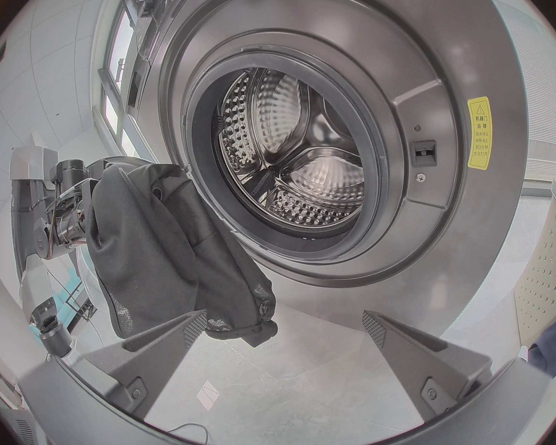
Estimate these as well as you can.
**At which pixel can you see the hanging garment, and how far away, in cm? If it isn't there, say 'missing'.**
(163, 252), 13.6 cm

